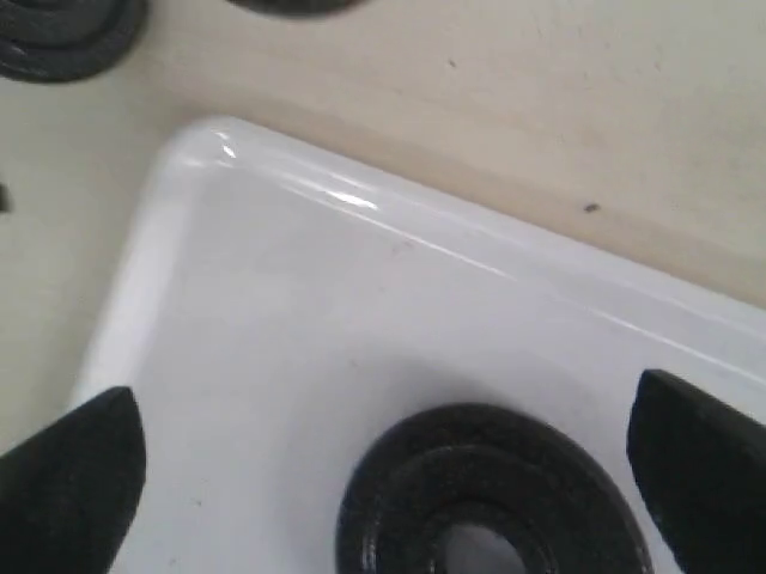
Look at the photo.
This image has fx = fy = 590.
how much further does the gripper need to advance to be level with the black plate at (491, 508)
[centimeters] 3.4cm
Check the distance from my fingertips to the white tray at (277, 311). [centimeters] 10.5cm
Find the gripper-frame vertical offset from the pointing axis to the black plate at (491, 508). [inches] 2.1in down
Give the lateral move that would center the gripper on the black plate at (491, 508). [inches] 1.2in to the right
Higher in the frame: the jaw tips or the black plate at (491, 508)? the jaw tips
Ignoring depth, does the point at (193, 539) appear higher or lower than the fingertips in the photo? lower
